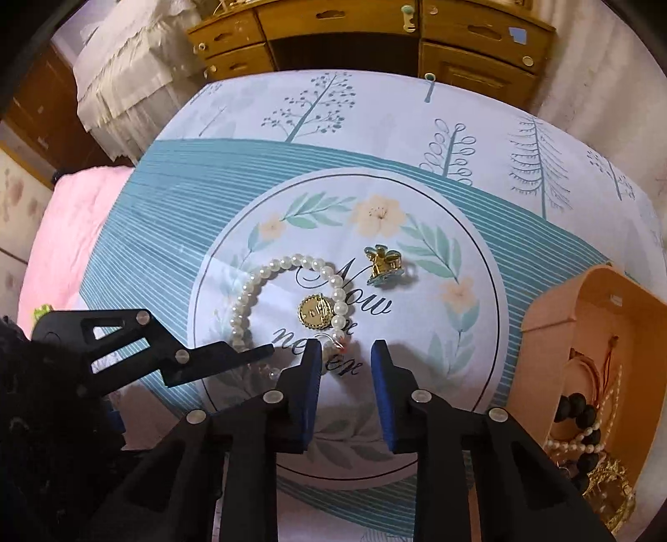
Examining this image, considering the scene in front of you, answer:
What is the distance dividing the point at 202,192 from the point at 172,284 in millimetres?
88

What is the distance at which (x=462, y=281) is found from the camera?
14.8 cm

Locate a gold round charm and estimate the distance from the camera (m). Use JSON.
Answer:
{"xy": [315, 313], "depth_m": 0.154}

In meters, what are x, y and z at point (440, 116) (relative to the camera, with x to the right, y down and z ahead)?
(0.092, -0.155, 0.188)

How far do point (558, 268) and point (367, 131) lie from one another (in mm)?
192

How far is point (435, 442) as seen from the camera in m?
0.06

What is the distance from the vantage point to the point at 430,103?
19.4cm

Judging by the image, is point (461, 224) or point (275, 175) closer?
point (461, 224)

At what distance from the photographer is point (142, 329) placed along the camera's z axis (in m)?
0.10

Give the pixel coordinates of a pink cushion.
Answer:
(71, 234)

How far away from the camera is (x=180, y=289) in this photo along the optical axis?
0.17 m

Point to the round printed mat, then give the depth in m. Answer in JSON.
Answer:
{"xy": [480, 334], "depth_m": 0.138}

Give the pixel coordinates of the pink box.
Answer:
[592,334]

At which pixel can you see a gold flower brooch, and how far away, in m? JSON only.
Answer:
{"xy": [384, 265], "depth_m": 0.146}

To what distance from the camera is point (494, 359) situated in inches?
5.24

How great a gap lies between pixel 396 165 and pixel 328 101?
0.11 m

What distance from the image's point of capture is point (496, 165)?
16.8 centimetres

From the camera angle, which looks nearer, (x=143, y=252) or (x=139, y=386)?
(x=139, y=386)

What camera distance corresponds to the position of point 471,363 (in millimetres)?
134

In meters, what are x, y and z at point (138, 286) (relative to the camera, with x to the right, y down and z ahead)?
(-0.195, 0.004, 0.184)

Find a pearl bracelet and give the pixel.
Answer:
[250, 288]

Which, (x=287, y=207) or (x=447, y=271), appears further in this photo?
(x=287, y=207)

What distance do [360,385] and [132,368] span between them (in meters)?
0.13
